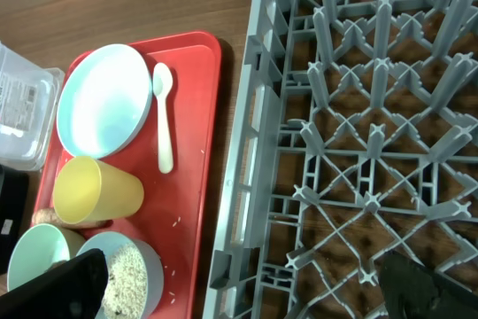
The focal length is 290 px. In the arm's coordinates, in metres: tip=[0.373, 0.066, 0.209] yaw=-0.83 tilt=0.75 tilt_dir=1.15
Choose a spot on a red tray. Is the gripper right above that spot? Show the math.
Red tray: at (184, 221)
Spot straight below the gripper: (315, 242)
Offset right in the picture ≈ -0.157 m
Offset up in the picture ≈ 0.022 m
Picture right, in the arm's axes = (cos(yaw), sin(yaw)) = (cos(-0.83), sin(-0.83)) = (0.675, -0.738)
Picture up, in the arm's axes = (-sin(yaw), cos(yaw)) = (0.738, 0.675)
Move = offset right × picture right + offset up × picture up = -0.157 × (0.675, -0.738) + 0.022 × (0.738, 0.675) = (-0.090, 0.131) m
New position = tip + move = (0.373, 0.066) + (-0.090, 0.131) = (0.283, 0.197) m
Distance to move = √((-0.090)² + 0.131²) = 0.159 m
Lined up (within 0.02 m)? 0.159 ≥ 0.02, so no
